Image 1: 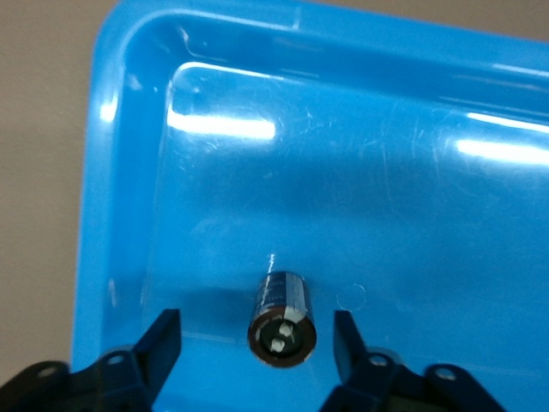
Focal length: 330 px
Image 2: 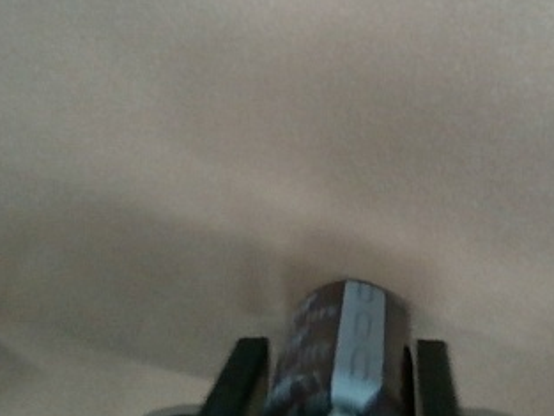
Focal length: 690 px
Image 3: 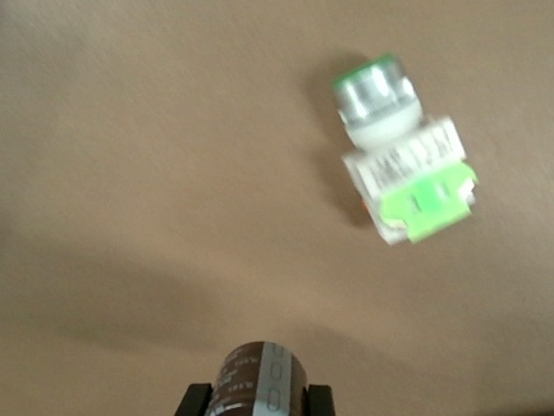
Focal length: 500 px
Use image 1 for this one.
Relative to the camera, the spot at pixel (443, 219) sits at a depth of 17.4 centimetres.
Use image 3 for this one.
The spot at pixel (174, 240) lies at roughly 20.1 centimetres from the camera.
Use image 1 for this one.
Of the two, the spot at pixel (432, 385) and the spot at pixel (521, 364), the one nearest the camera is the spot at pixel (432, 385).
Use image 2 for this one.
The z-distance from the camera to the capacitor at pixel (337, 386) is 12.7 centimetres.
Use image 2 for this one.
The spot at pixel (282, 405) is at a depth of 13.1 centimetres.
